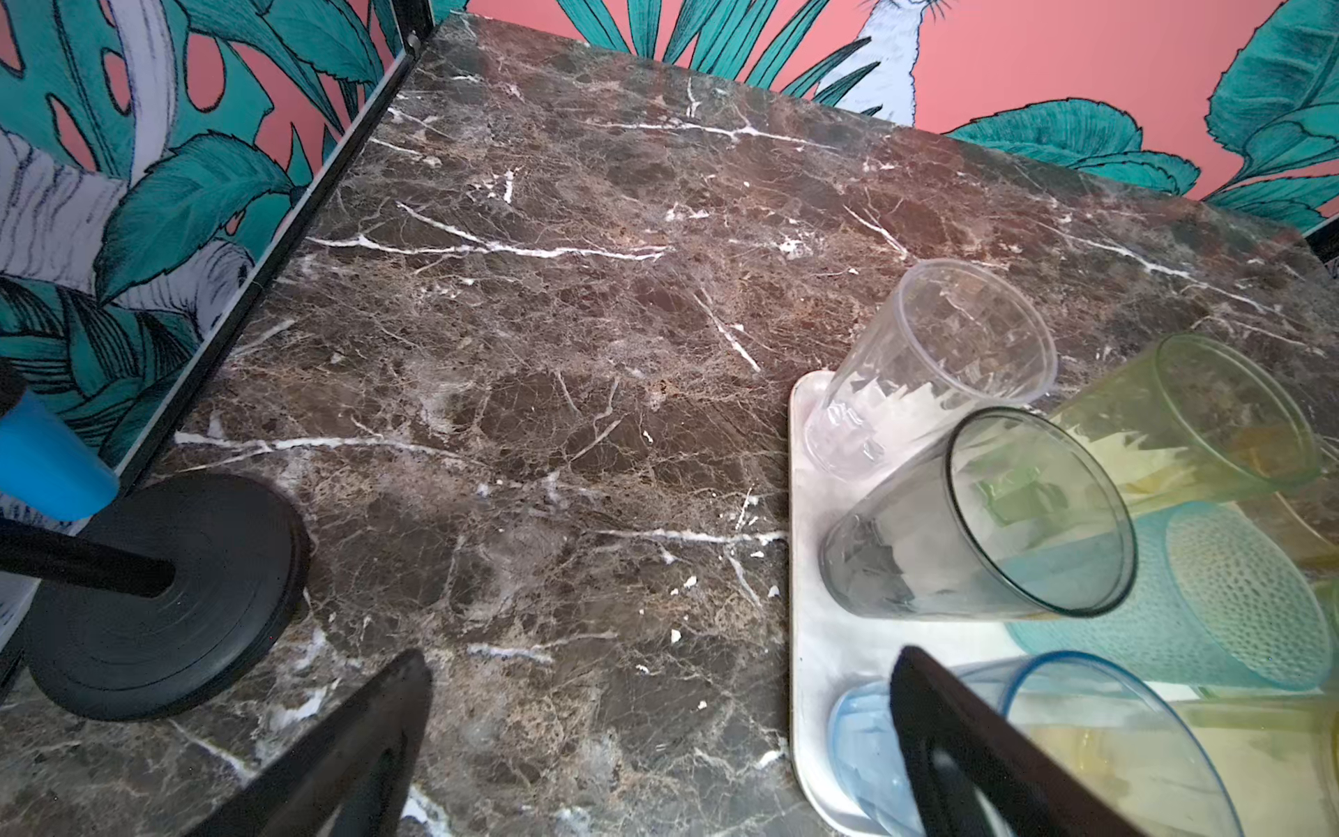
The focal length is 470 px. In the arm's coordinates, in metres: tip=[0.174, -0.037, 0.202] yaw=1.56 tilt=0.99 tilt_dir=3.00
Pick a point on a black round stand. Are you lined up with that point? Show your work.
Black round stand: pixel (165, 600)
Spot straight below the gripper: (593, 681)
Error right in the picture ≈ -0.215 m
Error up in the picture ≈ 0.034 m
Picture right, in the arm's axes = (cos(yaw), sin(yaw)) = (cos(1.56), sin(1.56)) = (0.011, 1.000)
Picture up, in the arm's axes = (-sin(yaw), cos(yaw)) = (-1.000, 0.011)
Move = error right · picture right + error up · picture up = -0.215 · (0.011, 1.000) + 0.034 · (-1.000, 0.011) = (-0.036, -0.215) m
New position = tip + move = (0.174, -0.037) + (-0.036, -0.215) = (0.138, -0.252) m
Length of the move = √((-0.036)² + (-0.215)²) = 0.218 m
Lined up (within 0.02 m)? 0.218 ≥ 0.02, so no
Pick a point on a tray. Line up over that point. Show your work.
Tray: pixel (811, 579)
Spot straight below the gripper: (593, 681)
Error right in the picture ≈ 0.139 m
Error up in the picture ≈ 0.054 m
Picture right, in the arm's axes = (cos(yaw), sin(yaw)) = (cos(1.56), sin(1.56)) = (0.011, 1.000)
Picture up, in the arm's axes = (-sin(yaw), cos(yaw)) = (-1.000, 0.011)
Move = error right · picture right + error up · picture up = 0.139 · (0.011, 1.000) + 0.054 · (-1.000, 0.011) = (-0.052, 0.140) m
New position = tip + move = (0.174, -0.037) + (-0.052, 0.140) = (0.122, 0.103) m
Length of the move = √((-0.052)² + 0.140²) = 0.149 m
Lined up before moving (within 0.02 m)? 0.149 ≥ 0.02, so no
